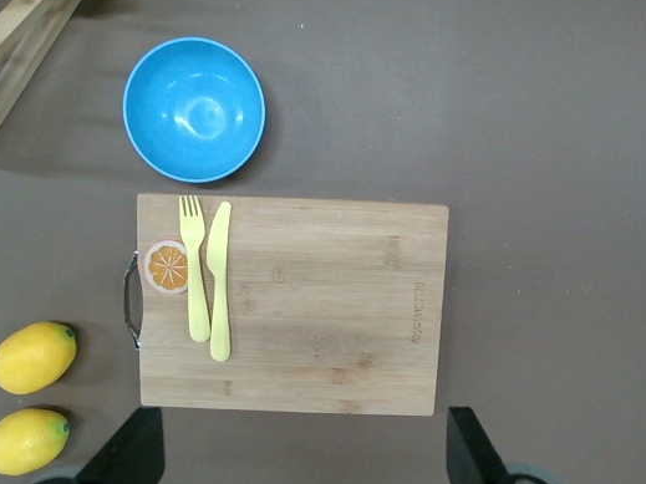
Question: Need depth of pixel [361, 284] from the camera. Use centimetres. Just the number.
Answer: 51.8

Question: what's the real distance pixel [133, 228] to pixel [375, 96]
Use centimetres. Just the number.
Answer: 29.3

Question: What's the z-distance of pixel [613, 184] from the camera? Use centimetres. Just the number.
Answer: 51.0

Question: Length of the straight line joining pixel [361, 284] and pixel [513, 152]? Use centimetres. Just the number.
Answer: 21.5

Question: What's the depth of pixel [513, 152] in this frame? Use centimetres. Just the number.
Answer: 50.7

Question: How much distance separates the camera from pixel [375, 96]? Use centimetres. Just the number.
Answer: 50.1

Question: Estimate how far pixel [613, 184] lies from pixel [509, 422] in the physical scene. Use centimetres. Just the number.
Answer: 29.0

